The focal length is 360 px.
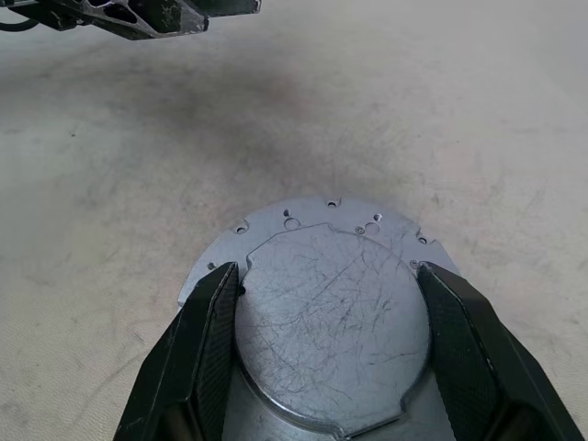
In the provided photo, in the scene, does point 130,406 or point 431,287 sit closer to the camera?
point 130,406

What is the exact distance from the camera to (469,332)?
7.5 cm

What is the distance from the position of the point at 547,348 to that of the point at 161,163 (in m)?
0.18

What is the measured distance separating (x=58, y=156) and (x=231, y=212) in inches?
4.04

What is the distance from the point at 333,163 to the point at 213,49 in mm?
144

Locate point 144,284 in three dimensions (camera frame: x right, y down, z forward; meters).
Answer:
(-0.058, 0.025, 0.144)

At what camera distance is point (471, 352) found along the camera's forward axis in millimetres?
73

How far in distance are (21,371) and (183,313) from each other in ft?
0.27

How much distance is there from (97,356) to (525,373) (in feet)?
0.41

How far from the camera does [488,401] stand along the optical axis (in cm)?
6.6

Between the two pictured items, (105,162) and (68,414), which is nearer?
(68,414)

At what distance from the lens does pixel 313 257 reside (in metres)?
0.11

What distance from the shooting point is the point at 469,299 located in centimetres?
8.3

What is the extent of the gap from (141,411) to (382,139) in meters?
0.18

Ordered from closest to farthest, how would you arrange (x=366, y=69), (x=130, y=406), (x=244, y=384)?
(x=130, y=406) < (x=244, y=384) < (x=366, y=69)

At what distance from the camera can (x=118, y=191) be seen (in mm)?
175

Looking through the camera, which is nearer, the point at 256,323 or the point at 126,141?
the point at 256,323

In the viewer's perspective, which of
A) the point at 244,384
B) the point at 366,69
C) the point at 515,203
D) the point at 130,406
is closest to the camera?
the point at 130,406

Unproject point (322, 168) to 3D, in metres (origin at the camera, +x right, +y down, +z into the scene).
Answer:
(0.017, -0.027, 0.190)

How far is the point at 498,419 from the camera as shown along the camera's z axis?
6.4 cm

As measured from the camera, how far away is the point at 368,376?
85 millimetres

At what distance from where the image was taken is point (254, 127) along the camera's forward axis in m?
0.21

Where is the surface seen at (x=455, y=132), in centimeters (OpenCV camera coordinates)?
(9.6, -5.1, 20.9)
